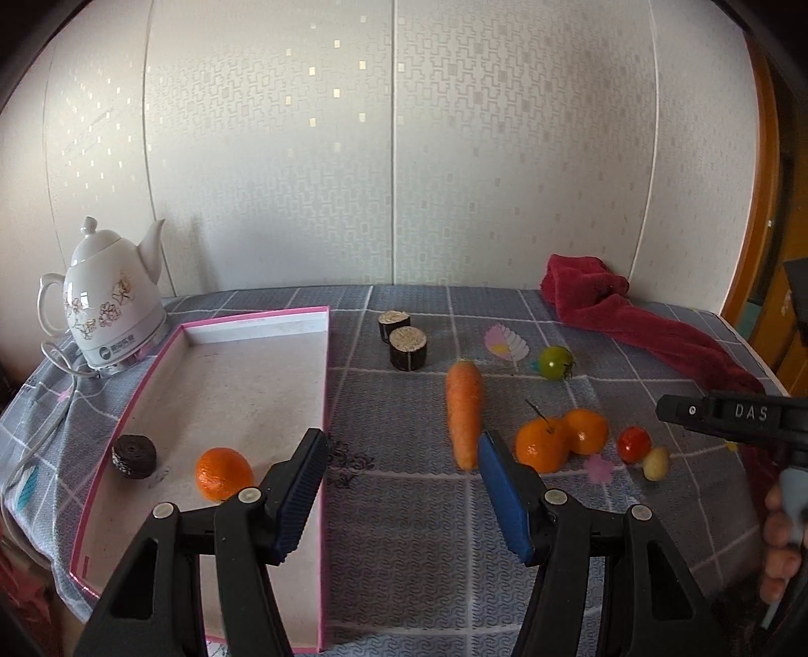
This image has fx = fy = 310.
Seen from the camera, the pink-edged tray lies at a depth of twenty-six centimetres.
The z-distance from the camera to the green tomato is twenty-five centimetres.
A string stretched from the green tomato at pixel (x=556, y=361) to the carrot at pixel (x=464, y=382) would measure nine centimetres.
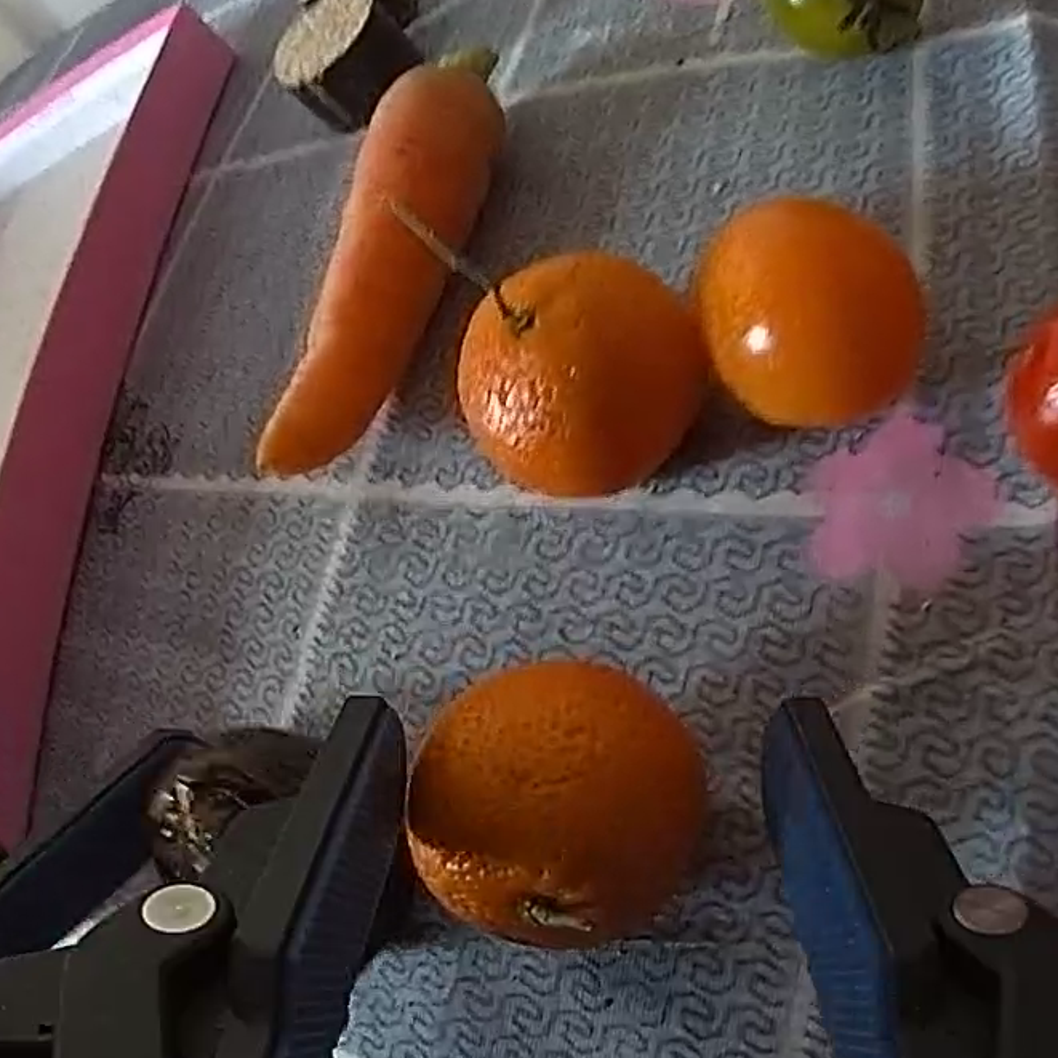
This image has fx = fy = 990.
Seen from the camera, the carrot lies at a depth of twenty centimetres.
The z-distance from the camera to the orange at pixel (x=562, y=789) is eleven centimetres.
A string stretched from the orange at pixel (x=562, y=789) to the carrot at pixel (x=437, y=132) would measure fourteen centimetres.
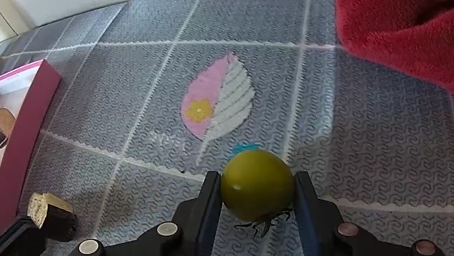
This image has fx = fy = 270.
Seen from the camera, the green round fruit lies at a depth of ten centimetres.
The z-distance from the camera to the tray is eighteen centimetres.
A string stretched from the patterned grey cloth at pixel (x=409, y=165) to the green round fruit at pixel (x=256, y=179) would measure eight centimetres.
